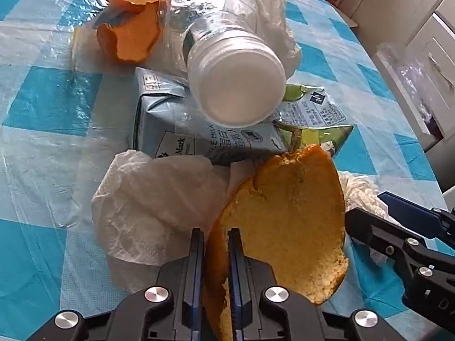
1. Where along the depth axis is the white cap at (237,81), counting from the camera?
10.7 centimeters
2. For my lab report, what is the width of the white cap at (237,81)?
3.6 centimeters
